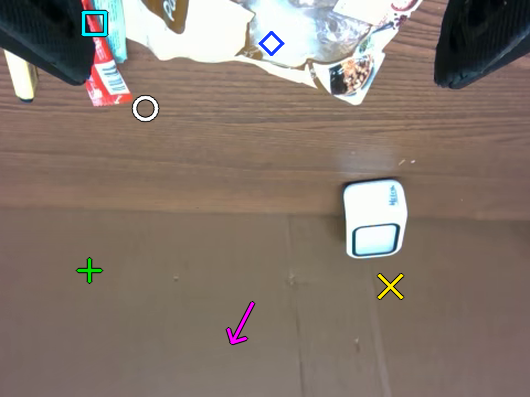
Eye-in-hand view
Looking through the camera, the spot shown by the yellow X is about 0.636 metres away.
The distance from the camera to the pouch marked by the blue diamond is 0.266 metres.
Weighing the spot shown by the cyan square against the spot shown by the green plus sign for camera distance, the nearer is the spot shown by the cyan square.
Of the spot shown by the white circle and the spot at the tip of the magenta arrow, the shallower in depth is the spot shown by the white circle.
